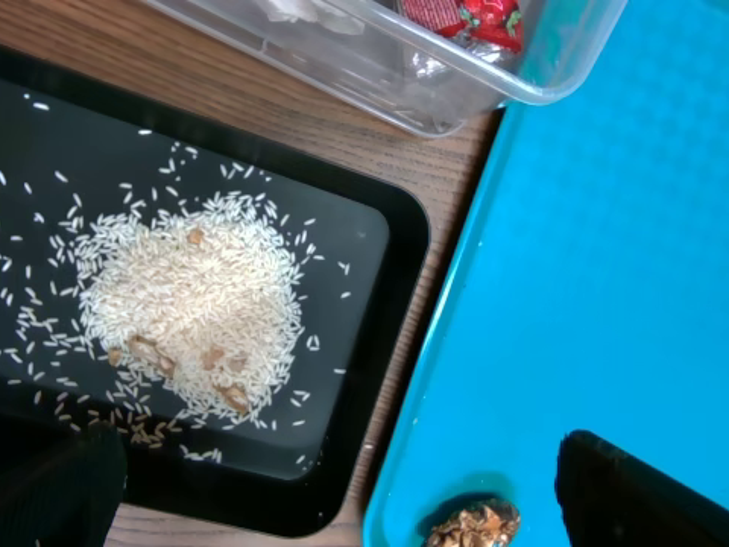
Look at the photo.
which farther the surface at <58, 500> or the surface at <498, 432>: the surface at <498, 432>
camera distance the surface at <192, 180> minus the surface at <624, 514>: 18.0cm
viewer distance to the surface at <479, 38>: 23.1cm
camera depth of the surface at <239, 464>: 27.6cm
